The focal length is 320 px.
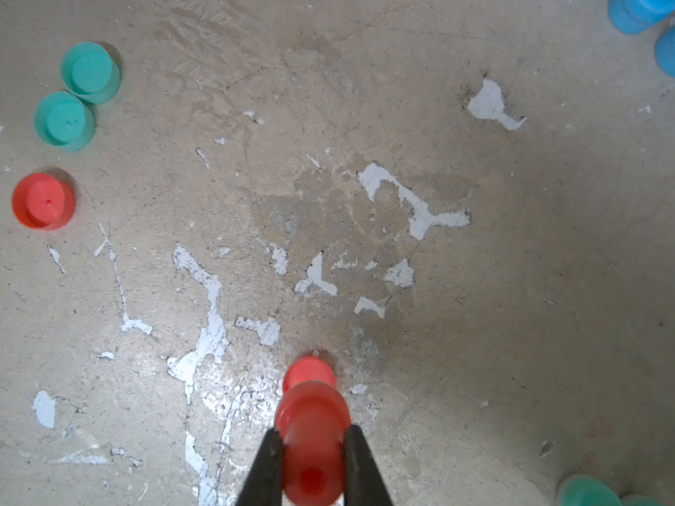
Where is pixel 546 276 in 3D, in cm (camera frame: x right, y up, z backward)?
(10.8, -1.2, -18.1)

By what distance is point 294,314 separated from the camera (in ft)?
0.54

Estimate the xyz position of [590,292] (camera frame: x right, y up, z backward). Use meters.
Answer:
(0.131, -0.020, -0.183)

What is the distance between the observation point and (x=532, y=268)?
0.18 metres

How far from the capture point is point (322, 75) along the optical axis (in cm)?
17.5

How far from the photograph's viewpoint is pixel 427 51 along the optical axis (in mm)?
182

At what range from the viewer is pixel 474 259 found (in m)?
0.18

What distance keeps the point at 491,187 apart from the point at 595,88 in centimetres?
7.7

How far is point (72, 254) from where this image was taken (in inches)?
6.12

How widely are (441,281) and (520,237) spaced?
0.155ft

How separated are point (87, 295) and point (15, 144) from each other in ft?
0.27

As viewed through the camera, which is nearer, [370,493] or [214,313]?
[370,493]

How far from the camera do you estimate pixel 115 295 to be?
157 millimetres

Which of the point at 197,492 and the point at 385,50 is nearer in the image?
the point at 197,492

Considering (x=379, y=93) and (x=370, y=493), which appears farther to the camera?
(x=379, y=93)

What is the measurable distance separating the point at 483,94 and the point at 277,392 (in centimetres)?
18.2

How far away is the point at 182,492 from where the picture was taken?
0.15 metres

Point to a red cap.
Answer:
[307,370]
